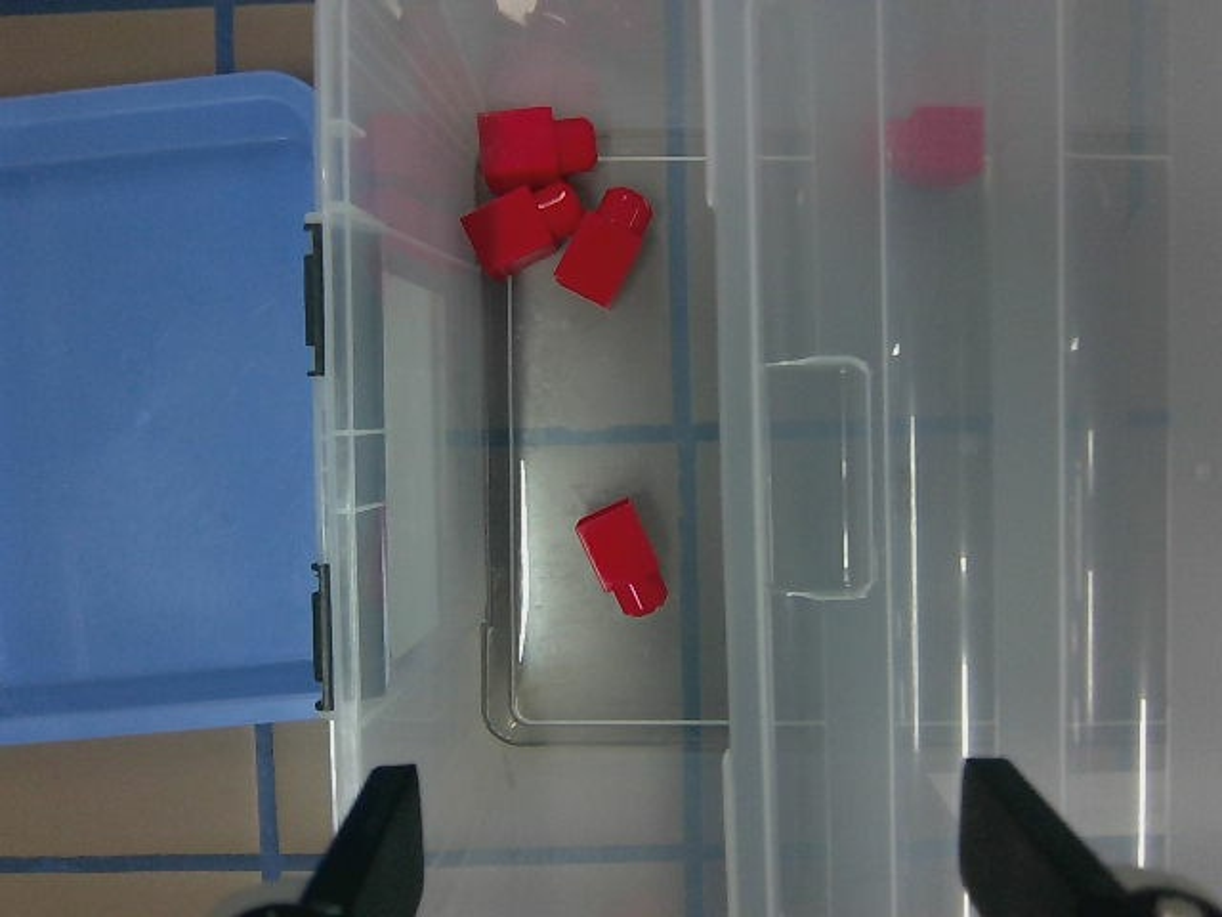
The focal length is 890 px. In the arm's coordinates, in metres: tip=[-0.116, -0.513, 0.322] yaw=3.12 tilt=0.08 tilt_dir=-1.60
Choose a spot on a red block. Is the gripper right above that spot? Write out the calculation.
Red block: at (613, 535)
Spot straight below the gripper: (645, 560)
Gap right in the image ≈ -0.016 m
Gap up in the image ≈ 0.013 m
Image right, in the arm's axes = (cos(yaw), sin(yaw)) = (cos(3.12), sin(3.12)) = (-1.000, 0.022)
Image up, in the arm's axes = (-sin(yaw), cos(yaw)) = (-0.022, -1.000)
Move = gap right × image right + gap up × image up = -0.016 × (-1.000, 0.022) + 0.013 × (-0.022, -1.000) = (0.016, -0.013) m
Target = tip + move = (-0.116, -0.513) + (0.016, -0.013) = (-0.100, -0.526) m
Distance to move = √(0.016² + (-0.013)²) = 0.021 m
Lined up (within 0.02 m)? 0.021 ≥ 0.02, so no
